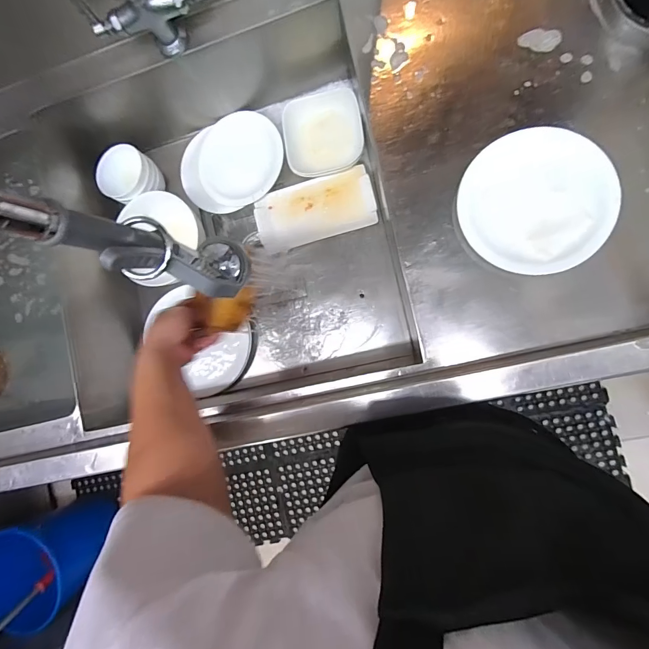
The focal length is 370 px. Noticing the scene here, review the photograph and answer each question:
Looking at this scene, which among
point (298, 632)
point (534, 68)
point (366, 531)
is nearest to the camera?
point (298, 632)

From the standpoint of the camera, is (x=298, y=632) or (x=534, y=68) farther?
(x=534, y=68)

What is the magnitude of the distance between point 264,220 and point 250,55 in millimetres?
324

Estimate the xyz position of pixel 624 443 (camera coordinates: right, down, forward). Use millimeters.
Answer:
(972, 385, 1194)

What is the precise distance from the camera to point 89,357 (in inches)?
25.14

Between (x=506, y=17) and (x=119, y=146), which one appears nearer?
(x=506, y=17)

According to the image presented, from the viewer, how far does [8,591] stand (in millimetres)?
1239

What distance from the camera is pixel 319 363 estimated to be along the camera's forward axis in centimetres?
73.5

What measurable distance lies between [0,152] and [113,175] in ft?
0.83

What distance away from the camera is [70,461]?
543 mm

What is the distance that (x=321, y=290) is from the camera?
74.0cm

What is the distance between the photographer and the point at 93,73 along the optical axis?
0.67 m

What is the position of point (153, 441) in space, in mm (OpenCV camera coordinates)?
(-186, 128, 404)

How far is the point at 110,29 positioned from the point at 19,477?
687 millimetres

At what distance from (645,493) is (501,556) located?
1.39 m

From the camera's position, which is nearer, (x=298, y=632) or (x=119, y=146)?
(x=298, y=632)

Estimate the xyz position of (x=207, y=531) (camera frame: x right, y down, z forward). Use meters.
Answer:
(-0.092, 0.163, 0.291)

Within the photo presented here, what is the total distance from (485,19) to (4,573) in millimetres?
1957

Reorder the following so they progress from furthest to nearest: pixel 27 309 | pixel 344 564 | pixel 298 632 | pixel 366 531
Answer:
pixel 27 309 > pixel 366 531 > pixel 344 564 > pixel 298 632

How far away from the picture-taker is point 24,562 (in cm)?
126.6

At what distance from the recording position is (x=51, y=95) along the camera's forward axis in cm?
66.8

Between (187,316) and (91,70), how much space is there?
19.53 inches

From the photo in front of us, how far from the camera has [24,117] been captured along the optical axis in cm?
66.9
